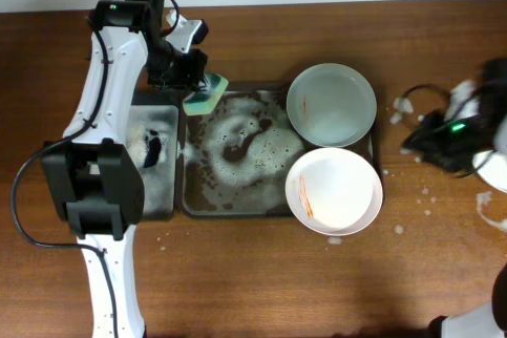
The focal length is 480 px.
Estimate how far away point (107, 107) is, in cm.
57.3
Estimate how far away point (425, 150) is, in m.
0.775
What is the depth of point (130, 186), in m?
0.573
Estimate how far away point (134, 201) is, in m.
0.591
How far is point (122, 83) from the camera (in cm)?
59.5
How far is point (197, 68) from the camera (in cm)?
79.4
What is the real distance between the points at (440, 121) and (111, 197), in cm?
51.1
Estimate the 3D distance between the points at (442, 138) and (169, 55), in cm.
45.1
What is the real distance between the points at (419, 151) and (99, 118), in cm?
49.1
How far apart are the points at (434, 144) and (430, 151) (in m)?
0.017
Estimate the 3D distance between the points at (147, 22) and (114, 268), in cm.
33.1
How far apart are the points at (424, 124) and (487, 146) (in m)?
0.117
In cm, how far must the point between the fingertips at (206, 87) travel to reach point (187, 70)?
10.4
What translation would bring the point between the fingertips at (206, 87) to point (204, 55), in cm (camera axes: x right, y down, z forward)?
0.8, -4.3, -9.4
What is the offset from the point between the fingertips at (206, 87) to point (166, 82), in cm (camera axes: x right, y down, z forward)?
-5.7, 0.2, -8.7
